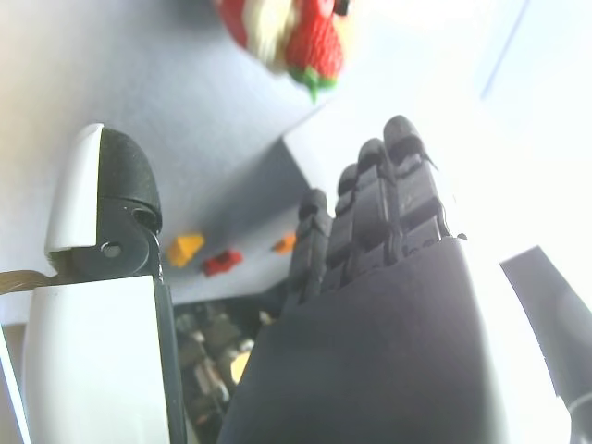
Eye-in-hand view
Query: Could you check if point (184, 145) is closer to the camera than 40 centimeters? Reply YES or NO.
Result: YES
Query: what is distance of point (5, 370) to the camera
In centimetres, please. Just the number.
Result: 45.2
Query: From this vantage point, how far off is point (331, 21) in centimetres? Just the number.
Result: 11.6
Query: Distance of point (536, 14) from camera < 10 centimeters? Reply YES or NO.
Result: NO
Query: what is distance between point (331, 21) and point (184, 145)
In centimetres, please. Just the number.
Result: 14.4
Query: How far does the camera sit from point (481, 131) in centimetres? Just the number.
Result: 22.7
Query: Depth reading at point (129, 120) in centimetres? Just the number.
Result: 17.8
Query: is the camera less than 30 centimeters away from point (478, 190)
Reply YES or NO.
Result: YES
